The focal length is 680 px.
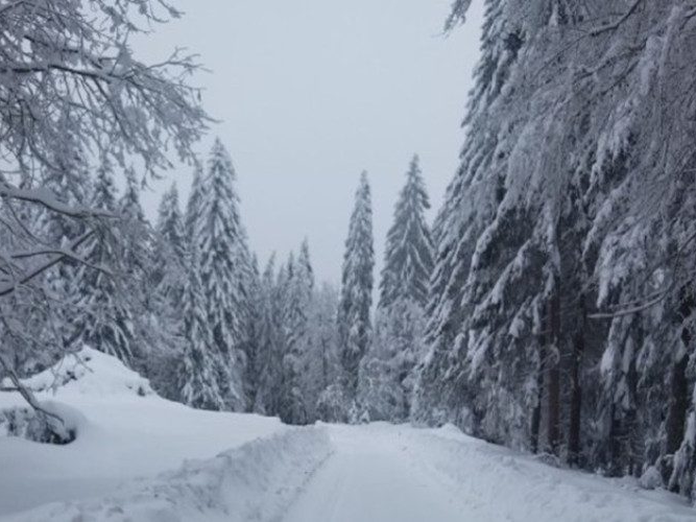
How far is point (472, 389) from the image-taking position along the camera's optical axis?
62.2 feet

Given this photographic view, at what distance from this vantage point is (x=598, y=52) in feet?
19.8

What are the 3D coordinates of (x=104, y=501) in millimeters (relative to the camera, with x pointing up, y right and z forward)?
(-2027, -2050, 5681)

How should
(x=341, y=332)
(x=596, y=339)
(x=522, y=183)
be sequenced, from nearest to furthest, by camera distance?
(x=522, y=183) → (x=596, y=339) → (x=341, y=332)

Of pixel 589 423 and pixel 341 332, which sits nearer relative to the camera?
pixel 589 423

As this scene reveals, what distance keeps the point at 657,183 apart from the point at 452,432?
17512 mm

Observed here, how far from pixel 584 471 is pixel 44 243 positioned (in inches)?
442

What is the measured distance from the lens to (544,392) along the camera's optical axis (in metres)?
16.2

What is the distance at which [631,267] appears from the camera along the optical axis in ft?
31.0

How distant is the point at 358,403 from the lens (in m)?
44.2

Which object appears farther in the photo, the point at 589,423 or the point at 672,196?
the point at 589,423

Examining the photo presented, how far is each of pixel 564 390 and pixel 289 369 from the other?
114 ft

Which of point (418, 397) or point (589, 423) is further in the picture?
point (418, 397)

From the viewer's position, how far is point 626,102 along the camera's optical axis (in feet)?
18.5

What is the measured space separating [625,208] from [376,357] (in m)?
37.5

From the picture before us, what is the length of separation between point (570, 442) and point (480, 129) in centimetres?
867

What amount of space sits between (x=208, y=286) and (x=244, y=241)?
11222mm

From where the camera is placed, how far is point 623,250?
30.0 feet

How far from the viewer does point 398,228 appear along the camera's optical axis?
145 feet

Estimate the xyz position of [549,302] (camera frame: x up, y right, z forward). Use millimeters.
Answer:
(-894, 4363, 14753)

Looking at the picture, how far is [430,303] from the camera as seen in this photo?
1209 inches

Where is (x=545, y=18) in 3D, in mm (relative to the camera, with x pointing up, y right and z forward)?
(2611, 2121, 7325)

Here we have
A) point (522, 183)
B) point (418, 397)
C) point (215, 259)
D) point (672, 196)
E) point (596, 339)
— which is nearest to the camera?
point (672, 196)
